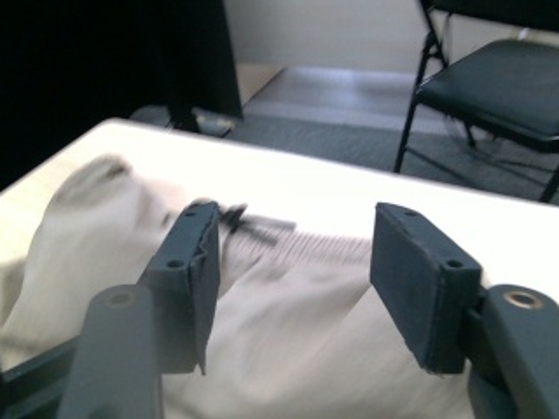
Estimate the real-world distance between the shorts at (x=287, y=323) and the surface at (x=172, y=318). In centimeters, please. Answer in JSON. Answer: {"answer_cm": 21.3}
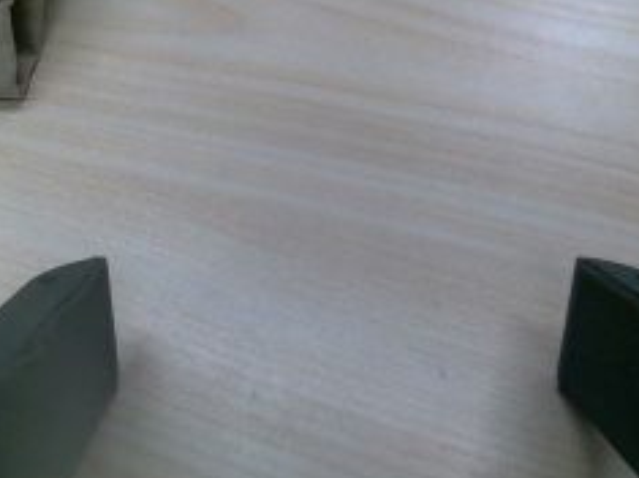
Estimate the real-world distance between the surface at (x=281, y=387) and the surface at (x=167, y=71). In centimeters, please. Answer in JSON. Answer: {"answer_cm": 8.9}
